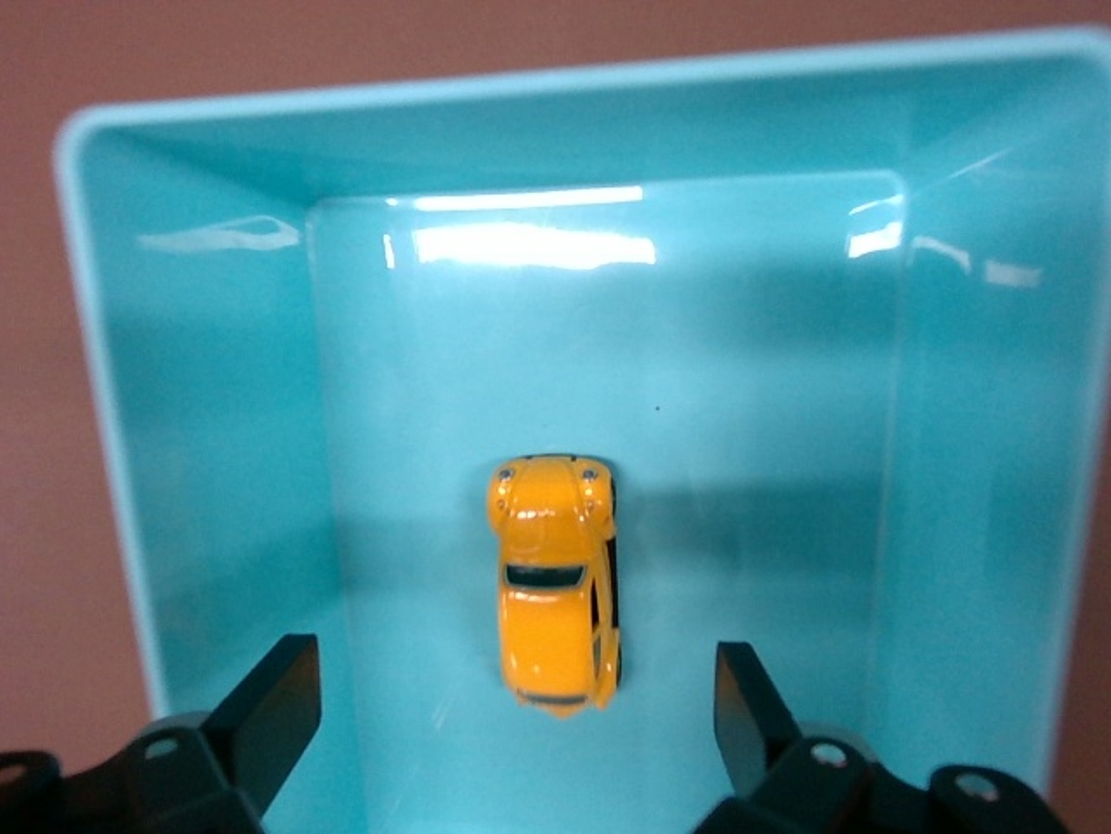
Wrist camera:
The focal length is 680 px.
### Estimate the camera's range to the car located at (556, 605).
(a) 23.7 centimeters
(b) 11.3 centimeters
a

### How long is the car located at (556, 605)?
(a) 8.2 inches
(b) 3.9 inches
b

